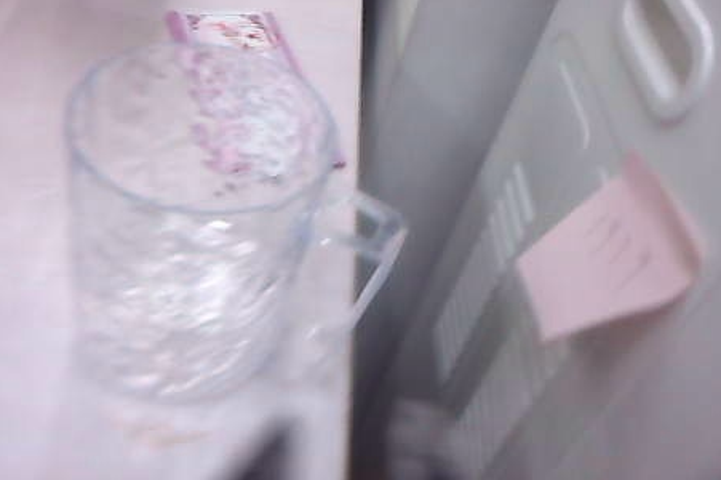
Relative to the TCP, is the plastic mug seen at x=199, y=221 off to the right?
No.
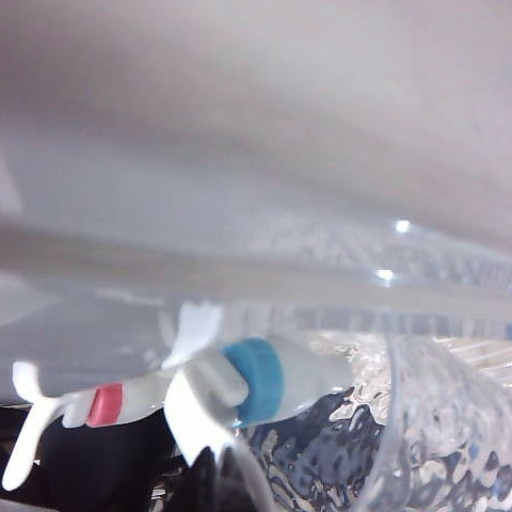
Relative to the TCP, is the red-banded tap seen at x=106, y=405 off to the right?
No.
